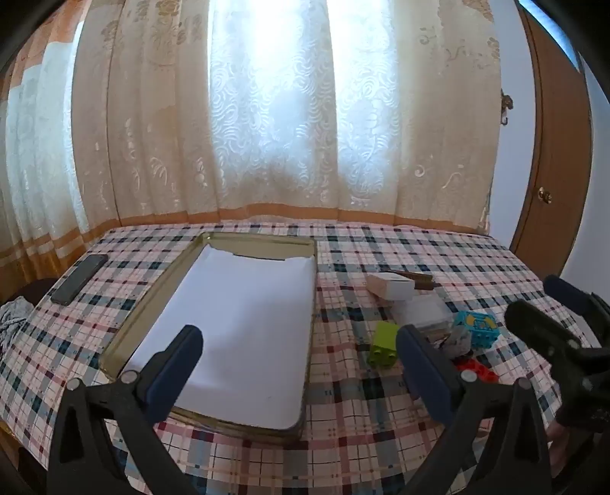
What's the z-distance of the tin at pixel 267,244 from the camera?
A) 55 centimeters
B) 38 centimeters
B) 38 centimeters
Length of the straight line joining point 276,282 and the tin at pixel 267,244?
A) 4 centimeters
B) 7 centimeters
B) 7 centimeters
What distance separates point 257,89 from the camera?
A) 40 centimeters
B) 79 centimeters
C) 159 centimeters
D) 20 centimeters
A) 40 centimeters
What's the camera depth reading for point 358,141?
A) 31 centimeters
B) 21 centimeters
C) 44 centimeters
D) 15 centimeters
C) 44 centimeters
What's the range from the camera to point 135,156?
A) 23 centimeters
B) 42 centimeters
B) 42 centimeters
